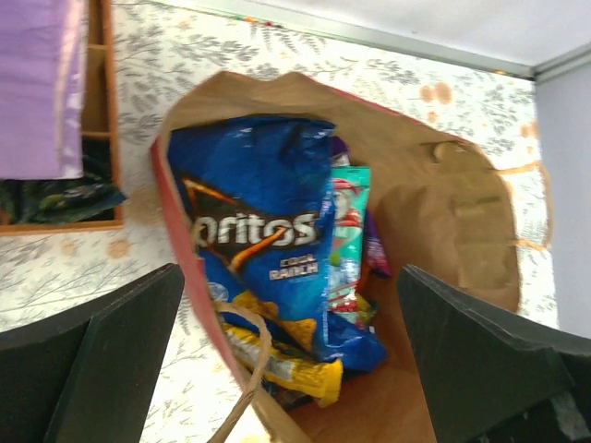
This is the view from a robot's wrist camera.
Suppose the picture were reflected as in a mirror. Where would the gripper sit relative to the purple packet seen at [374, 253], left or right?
right

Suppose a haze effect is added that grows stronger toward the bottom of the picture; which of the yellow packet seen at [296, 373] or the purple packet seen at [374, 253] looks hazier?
the yellow packet

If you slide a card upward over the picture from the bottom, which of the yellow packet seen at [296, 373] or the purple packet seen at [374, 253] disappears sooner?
the yellow packet

